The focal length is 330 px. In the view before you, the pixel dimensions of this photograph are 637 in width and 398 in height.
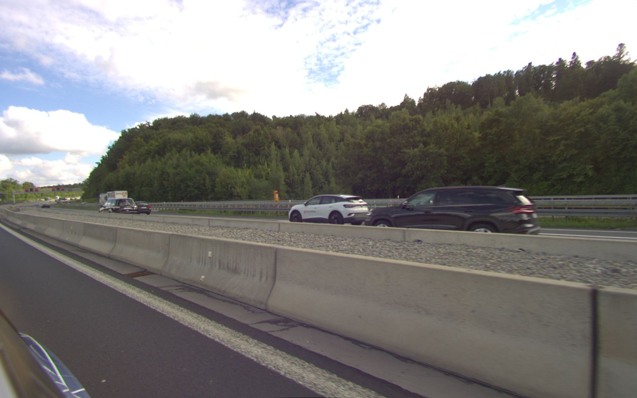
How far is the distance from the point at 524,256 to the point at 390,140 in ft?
145

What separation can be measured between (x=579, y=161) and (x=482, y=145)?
468 inches

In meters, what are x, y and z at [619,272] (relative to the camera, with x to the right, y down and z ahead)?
(3.11, 0.74, 3.36)

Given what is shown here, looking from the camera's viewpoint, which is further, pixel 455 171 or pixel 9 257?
pixel 455 171

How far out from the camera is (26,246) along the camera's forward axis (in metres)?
12.2

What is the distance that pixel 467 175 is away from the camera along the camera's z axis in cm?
4742

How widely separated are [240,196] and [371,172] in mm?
35448

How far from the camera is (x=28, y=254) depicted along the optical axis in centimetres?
1012

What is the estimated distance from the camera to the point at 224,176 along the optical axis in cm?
7582

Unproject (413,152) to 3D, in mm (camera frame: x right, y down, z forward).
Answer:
(13253, -5846, 44030)

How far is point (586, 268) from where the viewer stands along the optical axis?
11.5 ft

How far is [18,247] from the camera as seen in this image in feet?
39.8

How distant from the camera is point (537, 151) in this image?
131 feet

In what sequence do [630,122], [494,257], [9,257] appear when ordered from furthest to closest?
[630,122], [9,257], [494,257]

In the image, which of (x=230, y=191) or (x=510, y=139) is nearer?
(x=510, y=139)

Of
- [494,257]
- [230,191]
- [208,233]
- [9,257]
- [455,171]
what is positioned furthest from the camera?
[230,191]

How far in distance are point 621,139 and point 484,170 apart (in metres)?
14.7

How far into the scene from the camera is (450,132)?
44741mm

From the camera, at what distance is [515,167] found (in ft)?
138

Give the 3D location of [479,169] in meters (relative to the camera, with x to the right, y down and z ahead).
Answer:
(24.00, -3.98, 47.71)

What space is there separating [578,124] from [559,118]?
7.98 ft

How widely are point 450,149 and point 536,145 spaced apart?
1014cm

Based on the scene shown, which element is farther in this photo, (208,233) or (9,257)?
(9,257)
